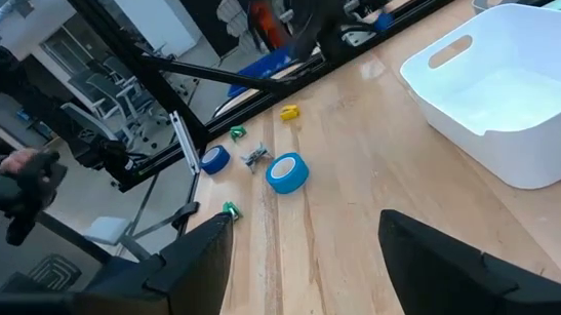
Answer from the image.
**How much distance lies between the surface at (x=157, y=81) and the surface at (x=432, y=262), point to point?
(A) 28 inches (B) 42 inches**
(A)

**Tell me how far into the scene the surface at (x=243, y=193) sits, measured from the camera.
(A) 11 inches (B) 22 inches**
(B)

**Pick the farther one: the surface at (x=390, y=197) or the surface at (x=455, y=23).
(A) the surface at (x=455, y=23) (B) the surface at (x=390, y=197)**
(A)

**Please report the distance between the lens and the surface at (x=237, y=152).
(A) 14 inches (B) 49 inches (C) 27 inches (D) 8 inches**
(C)

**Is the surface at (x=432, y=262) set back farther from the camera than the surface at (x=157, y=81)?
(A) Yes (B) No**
(B)

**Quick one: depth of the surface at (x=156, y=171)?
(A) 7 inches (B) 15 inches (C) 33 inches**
(C)

